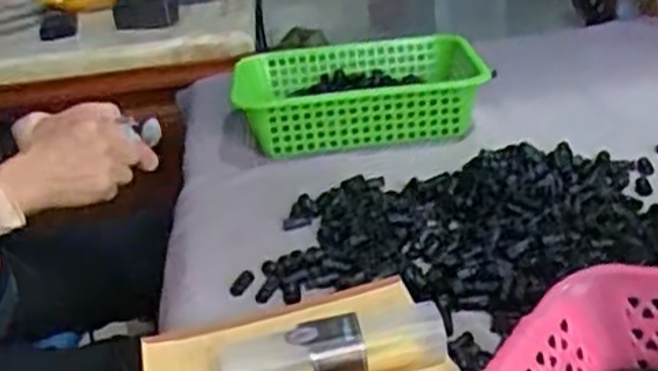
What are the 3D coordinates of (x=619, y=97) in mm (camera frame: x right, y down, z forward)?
(372, -112, 1084)

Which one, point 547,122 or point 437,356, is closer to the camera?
point 437,356

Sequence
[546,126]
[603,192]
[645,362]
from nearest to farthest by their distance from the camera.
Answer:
[645,362] < [603,192] < [546,126]

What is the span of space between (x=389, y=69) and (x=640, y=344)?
71.1 cm

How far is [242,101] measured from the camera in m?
1.042

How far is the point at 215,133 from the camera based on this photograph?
3.687 ft

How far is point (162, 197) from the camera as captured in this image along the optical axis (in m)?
0.894

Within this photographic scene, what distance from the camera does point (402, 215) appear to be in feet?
2.706

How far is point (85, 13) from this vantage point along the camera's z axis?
212.5cm

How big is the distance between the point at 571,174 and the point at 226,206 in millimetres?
357

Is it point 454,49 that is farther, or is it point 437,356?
point 454,49

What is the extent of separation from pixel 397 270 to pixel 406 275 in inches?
1.00

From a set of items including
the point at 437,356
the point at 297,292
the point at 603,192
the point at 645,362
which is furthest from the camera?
the point at 603,192

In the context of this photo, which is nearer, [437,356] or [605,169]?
[437,356]

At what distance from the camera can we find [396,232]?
803 millimetres

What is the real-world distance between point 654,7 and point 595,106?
41.3 cm

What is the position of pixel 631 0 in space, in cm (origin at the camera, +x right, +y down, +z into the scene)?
(53.6, -32.8, 150.5)

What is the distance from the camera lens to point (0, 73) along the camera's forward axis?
70.91 inches

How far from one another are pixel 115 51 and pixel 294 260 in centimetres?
119.5

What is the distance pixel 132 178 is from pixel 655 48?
745 millimetres

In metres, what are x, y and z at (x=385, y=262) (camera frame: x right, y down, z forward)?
(0.049, 0.067, 0.747)

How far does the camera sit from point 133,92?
6.018 feet

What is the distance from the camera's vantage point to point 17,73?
1836 millimetres
